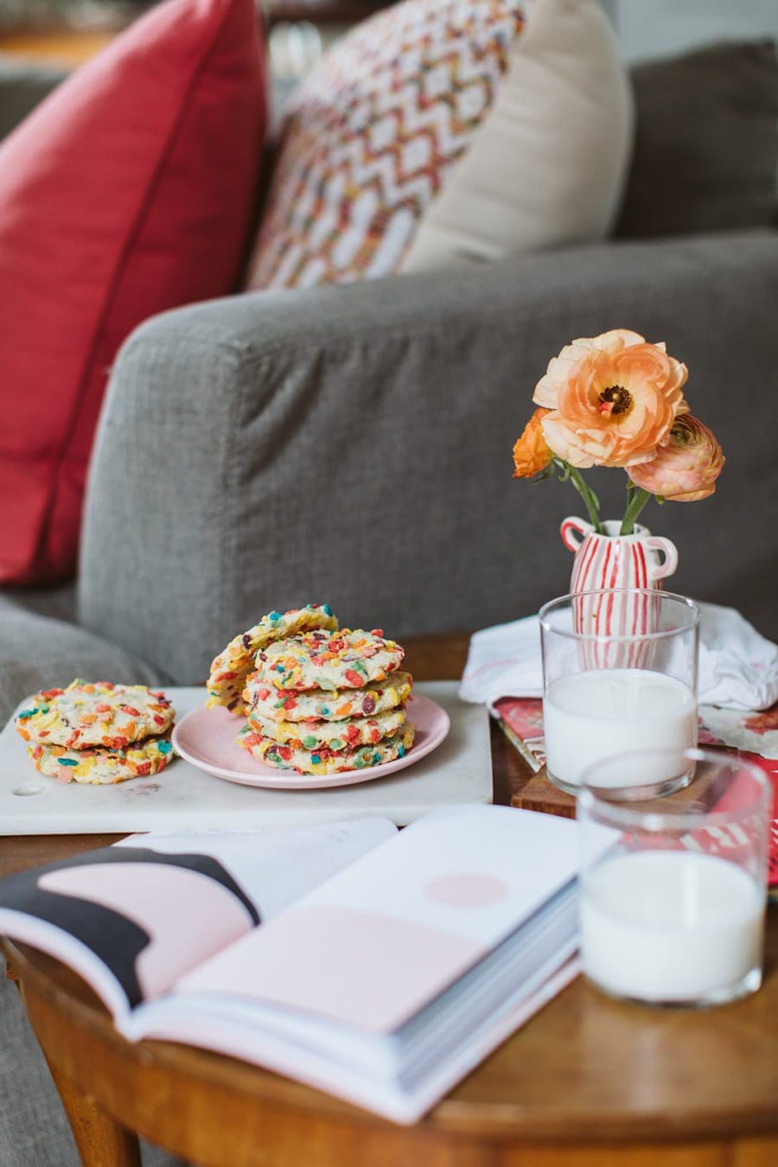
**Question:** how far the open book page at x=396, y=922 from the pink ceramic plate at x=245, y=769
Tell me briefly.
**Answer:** They're about 22.5 cm apart.

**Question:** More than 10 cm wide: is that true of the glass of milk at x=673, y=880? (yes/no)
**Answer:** no

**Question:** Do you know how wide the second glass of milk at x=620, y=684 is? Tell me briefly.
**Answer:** Roughly 7.5 cm.

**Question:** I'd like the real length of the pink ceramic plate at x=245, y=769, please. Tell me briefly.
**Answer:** My estimate is 14.4 cm.

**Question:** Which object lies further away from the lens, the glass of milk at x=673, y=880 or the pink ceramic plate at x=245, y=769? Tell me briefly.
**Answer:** That's the pink ceramic plate.

